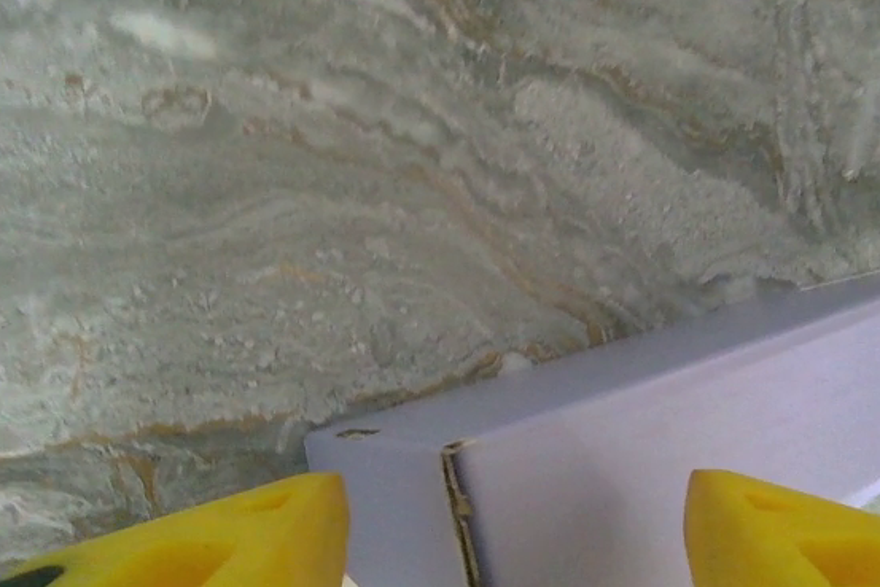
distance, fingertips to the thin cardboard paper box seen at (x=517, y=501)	0.2 centimetres
